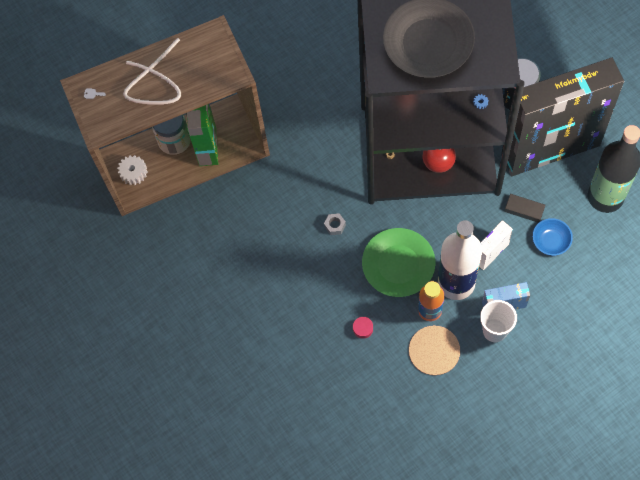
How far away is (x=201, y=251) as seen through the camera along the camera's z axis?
104.33 inches

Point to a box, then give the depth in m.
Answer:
[564,115], 2.474 m

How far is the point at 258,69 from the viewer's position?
110.07 inches

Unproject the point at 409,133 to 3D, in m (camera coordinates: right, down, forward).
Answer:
(0.171, -0.203, 2.449)

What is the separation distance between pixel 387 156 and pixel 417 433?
0.585 meters

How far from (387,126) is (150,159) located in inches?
21.96

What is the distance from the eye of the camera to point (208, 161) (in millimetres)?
2689

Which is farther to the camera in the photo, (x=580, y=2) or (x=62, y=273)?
(x=580, y=2)

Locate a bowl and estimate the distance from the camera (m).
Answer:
(552,236), 2.622 m

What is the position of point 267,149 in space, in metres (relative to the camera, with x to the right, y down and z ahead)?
(-0.110, -0.190, 2.691)

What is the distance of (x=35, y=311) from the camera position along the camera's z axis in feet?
8.596

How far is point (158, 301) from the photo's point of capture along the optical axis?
2615mm

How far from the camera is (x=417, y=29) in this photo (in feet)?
7.400

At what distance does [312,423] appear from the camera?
2510 mm

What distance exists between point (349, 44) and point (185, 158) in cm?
44.2

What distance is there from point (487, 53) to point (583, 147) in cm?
51.7

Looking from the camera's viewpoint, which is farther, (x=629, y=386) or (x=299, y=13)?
(x=299, y=13)

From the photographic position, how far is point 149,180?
106.42 inches
